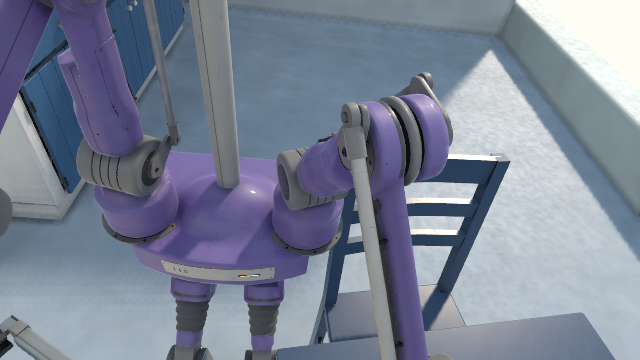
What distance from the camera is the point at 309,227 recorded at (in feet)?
2.56

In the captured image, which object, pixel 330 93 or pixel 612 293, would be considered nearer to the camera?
pixel 612 293

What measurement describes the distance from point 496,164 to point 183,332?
0.87 m

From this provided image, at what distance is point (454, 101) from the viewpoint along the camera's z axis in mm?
3038

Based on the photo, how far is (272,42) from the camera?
344.4cm

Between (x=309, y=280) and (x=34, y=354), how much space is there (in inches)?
56.52

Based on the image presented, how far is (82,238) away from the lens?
178.4 cm

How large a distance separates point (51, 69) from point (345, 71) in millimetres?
2091

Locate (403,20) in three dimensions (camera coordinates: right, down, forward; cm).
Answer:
(83.5, -159.4, 399.6)

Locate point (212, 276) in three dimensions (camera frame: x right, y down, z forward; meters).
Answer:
(-0.229, 0.205, 0.851)

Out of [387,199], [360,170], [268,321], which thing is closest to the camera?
[360,170]

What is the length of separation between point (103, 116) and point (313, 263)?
1.33 metres

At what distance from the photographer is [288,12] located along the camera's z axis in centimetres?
394.7

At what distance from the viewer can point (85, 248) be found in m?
1.75

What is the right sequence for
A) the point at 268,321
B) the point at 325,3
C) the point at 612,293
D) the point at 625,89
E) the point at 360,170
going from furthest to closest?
the point at 325,3
the point at 625,89
the point at 612,293
the point at 268,321
the point at 360,170

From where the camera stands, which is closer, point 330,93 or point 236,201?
point 236,201

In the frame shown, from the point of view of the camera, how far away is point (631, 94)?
263.3cm

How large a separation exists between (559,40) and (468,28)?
1021 millimetres

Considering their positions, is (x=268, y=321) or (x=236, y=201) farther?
(x=268, y=321)

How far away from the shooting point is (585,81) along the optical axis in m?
2.82

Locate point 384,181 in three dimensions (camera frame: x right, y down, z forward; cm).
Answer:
(6.6, 0.2, 40.6)

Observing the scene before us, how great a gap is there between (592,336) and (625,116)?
85.23 inches

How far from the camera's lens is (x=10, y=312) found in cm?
150.9
